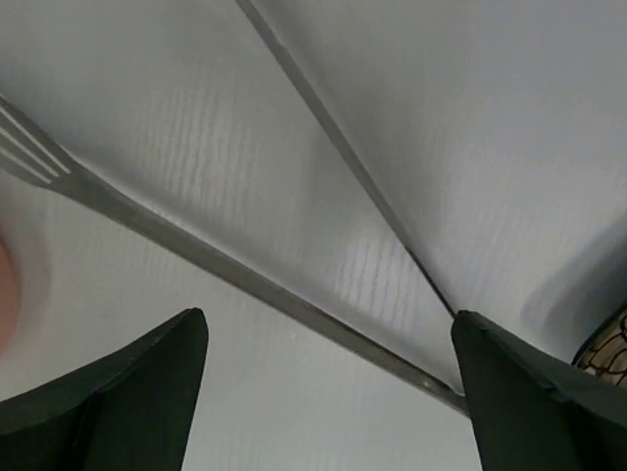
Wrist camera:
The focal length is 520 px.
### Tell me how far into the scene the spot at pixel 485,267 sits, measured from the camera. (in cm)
23.1

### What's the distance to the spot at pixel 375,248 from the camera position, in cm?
23.1

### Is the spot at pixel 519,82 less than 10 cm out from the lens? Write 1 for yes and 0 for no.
0

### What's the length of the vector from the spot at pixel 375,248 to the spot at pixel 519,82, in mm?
91

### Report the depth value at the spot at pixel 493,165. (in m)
0.218

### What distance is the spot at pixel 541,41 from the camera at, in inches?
8.0

